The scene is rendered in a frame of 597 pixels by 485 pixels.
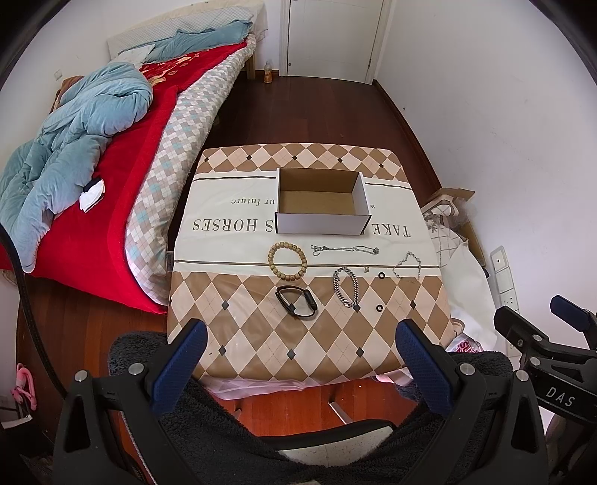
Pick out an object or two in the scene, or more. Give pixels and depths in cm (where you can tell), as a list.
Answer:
- bead bracelet (287,261)
- cloth-covered table (231,317): 38.4 cm
- open cardboard box (323,224): 43.7 cm

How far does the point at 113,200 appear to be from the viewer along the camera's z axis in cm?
41.6

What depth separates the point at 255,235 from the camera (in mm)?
459

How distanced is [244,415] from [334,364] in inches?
21.41

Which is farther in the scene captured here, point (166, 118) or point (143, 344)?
point (166, 118)

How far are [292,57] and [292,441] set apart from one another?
98.95 inches

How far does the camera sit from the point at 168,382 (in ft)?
0.217

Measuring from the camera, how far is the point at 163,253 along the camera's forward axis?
0.474 meters

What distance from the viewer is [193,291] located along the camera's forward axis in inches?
15.69

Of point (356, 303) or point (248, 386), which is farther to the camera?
point (356, 303)

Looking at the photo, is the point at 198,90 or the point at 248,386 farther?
the point at 198,90

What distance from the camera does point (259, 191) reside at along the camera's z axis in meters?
0.509

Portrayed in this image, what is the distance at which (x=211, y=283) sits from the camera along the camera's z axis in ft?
1.338

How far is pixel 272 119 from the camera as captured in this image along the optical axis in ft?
4.476

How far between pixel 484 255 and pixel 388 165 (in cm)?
64.5

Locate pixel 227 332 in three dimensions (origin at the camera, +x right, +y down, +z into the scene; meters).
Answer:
(-0.129, 0.139, 0.372)

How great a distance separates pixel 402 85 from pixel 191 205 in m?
1.800

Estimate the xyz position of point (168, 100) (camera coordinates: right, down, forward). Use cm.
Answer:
(-49.5, -57.6, 61.2)
